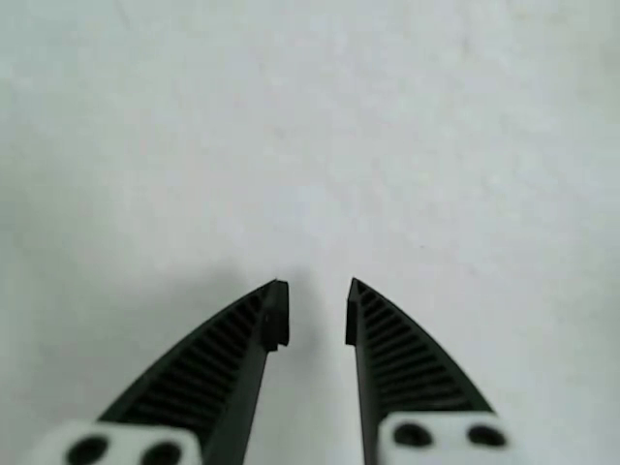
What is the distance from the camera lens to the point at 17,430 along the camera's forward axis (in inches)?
6.34

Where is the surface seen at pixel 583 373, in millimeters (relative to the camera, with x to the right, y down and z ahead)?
(100, 52, 161)

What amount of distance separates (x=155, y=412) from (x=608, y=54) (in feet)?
0.656

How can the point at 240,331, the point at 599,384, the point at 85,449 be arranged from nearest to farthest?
the point at 85,449, the point at 240,331, the point at 599,384

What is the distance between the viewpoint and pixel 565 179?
6.65 inches

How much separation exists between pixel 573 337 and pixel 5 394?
0.212 meters

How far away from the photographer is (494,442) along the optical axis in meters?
0.076

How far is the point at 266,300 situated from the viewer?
4.68 inches

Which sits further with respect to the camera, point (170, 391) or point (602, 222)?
point (602, 222)

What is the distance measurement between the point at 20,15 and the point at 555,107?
221 millimetres

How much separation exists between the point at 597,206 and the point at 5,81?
0.786 ft

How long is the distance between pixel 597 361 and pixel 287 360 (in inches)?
4.50

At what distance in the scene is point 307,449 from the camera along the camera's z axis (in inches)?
6.59

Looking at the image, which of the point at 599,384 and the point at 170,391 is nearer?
the point at 170,391

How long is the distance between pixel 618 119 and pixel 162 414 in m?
0.188

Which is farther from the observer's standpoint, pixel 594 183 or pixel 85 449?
pixel 594 183

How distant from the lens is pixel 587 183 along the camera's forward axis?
168 millimetres

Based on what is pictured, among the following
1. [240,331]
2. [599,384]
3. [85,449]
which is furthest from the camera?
[599,384]

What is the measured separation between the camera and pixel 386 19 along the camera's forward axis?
18.0 centimetres

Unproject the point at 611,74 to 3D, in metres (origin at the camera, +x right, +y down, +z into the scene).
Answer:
(0.118, -0.062, 0.170)

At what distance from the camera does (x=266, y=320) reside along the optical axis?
0.114m

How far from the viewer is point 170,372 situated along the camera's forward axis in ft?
0.297

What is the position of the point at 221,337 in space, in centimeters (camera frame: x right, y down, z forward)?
(-2.1, 2.5, 10.3)
